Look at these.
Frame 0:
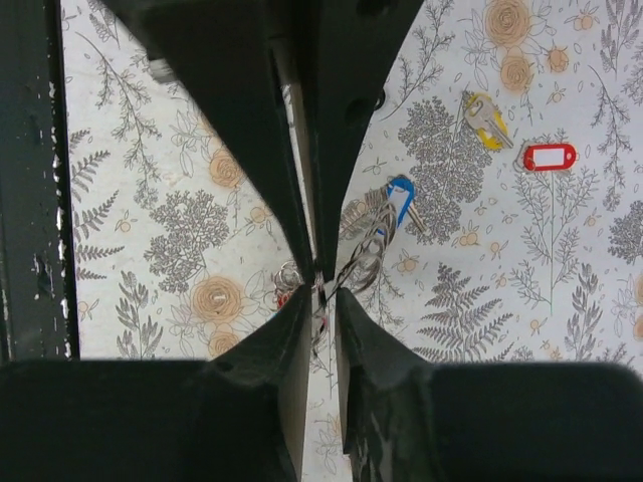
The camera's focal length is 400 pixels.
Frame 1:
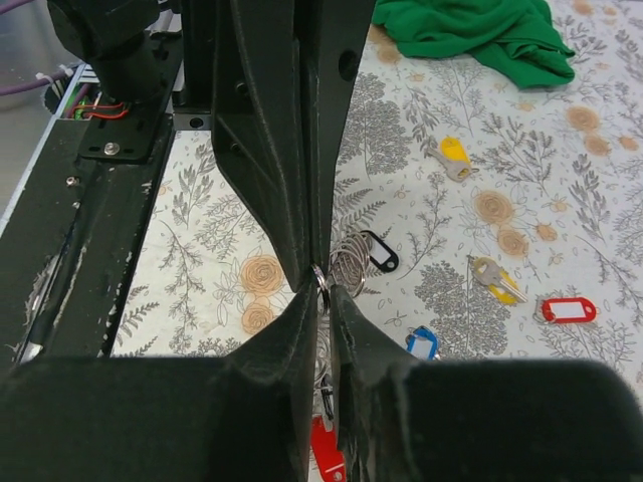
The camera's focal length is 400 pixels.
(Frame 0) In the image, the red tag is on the right.
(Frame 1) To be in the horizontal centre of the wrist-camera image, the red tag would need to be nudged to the left.
